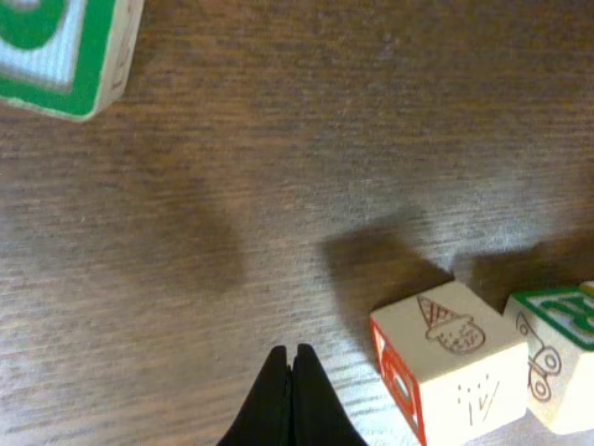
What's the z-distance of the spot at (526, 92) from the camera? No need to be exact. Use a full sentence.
The camera's distance to the spot at (526, 92) comes out to 11cm.
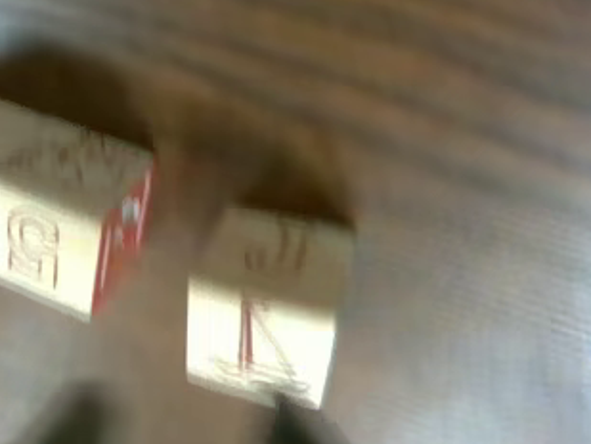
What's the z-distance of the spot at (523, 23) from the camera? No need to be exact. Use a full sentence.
The camera's distance to the spot at (523, 23) comes out to 11cm.
